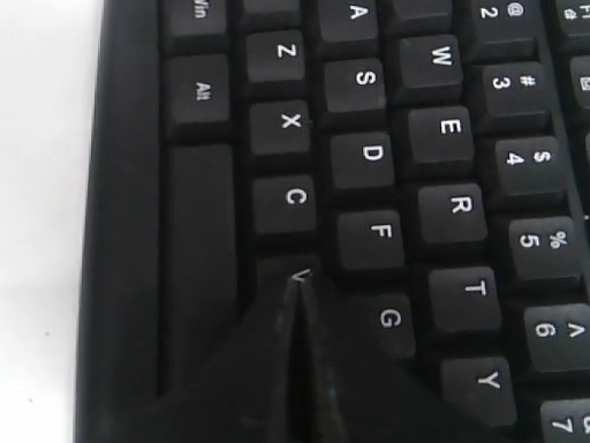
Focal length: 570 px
Find the depth of point (195, 301). Use m.

0.130 m.

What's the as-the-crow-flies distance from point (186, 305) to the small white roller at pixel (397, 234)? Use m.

Small white roller not found.

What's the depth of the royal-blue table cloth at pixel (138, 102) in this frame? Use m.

Not in the image.

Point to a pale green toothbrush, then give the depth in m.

Can't see any pale green toothbrush.

What distance separates point (522, 219) from point (258, 62)? Use m.

0.073 m.

How far is point (156, 305) away from the keyboard at pixel (430, 142)? Use m.

0.074 m.

